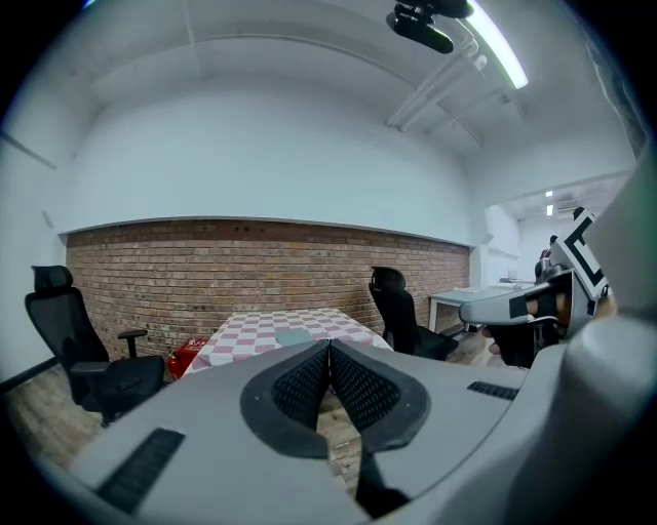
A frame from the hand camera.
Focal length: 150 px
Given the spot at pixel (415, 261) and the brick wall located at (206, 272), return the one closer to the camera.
brick wall located at (206, 272)

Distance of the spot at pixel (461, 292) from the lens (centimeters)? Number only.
170.9

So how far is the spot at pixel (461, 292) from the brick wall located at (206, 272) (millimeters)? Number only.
2797

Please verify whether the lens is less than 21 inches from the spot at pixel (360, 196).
no

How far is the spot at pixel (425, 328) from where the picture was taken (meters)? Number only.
1.382

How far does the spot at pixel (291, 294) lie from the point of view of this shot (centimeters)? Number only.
115.7

